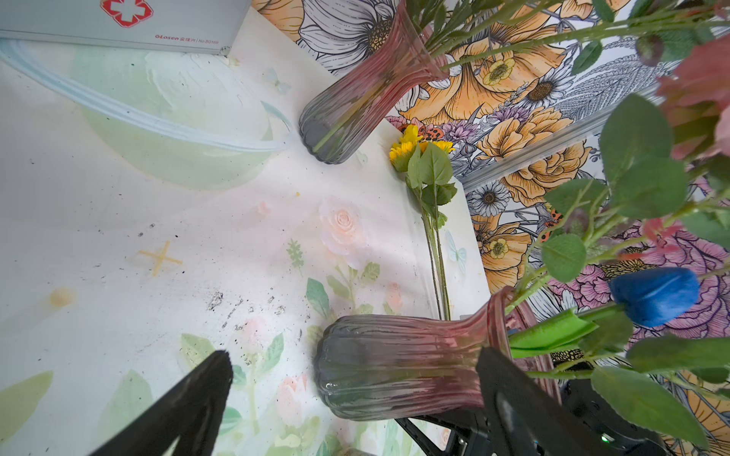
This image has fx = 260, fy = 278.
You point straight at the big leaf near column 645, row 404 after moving 18 cm to the right and 8 cm down.
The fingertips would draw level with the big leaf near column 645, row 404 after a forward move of 3 cm.
